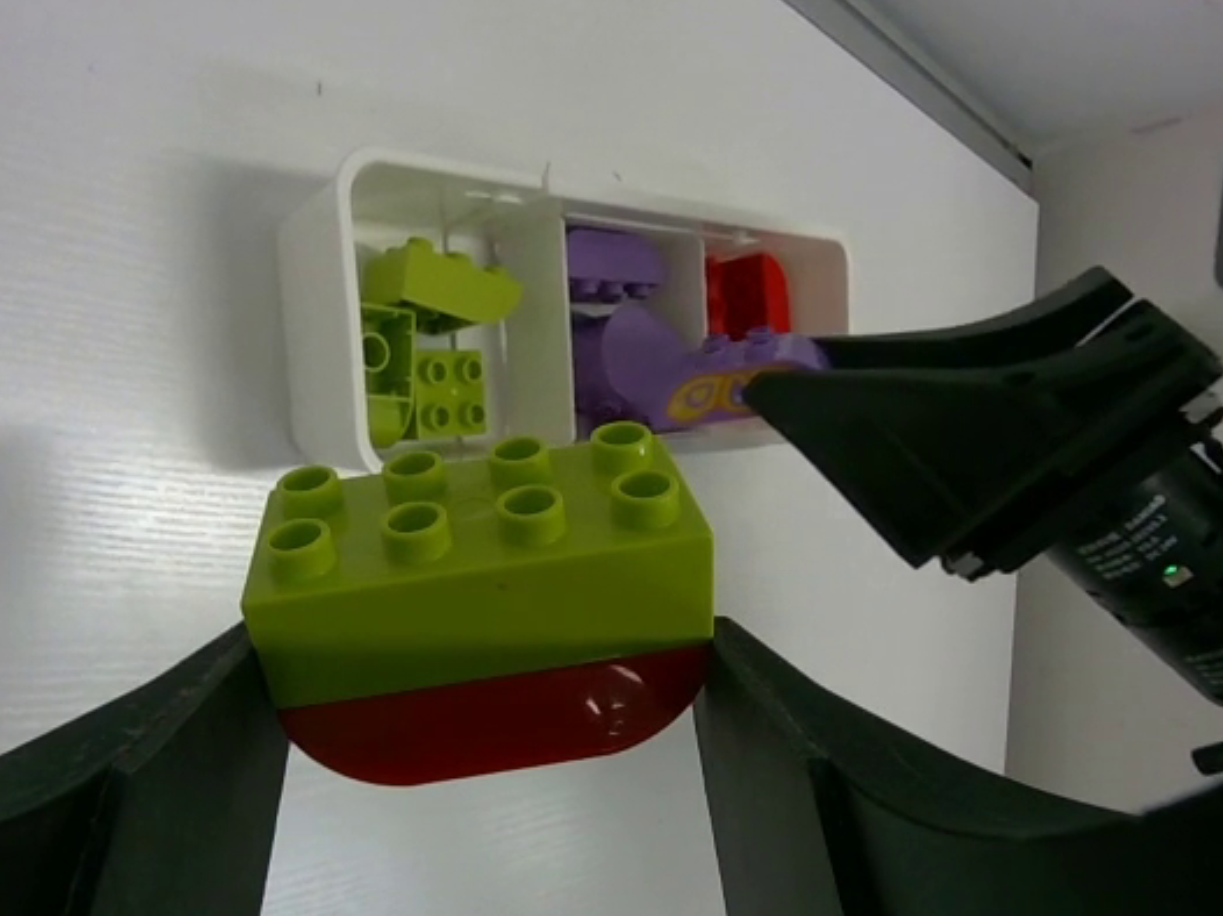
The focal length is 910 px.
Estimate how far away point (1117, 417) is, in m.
0.26
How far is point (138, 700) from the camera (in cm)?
10.4
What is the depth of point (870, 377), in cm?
28.8
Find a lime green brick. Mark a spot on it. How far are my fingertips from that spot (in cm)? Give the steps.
Where the fingertips would meet: at (495, 633), depth ~ 14.9 cm
Lime green brick: at (422, 575), depth ~ 12.1 cm
Forward = object depth - fingertip depth = 12.1 - 14.9 = -2.8 cm
Right of the fingertips ~ -0.8 cm
Down from the fingertips ~ -1.1 cm
Straight-line distance = sqrt(forward**2 + right**2 + down**2) = sqrt((-2.8)**2 + (-0.8)**2 + (-1.1)**2) = 3.1 cm
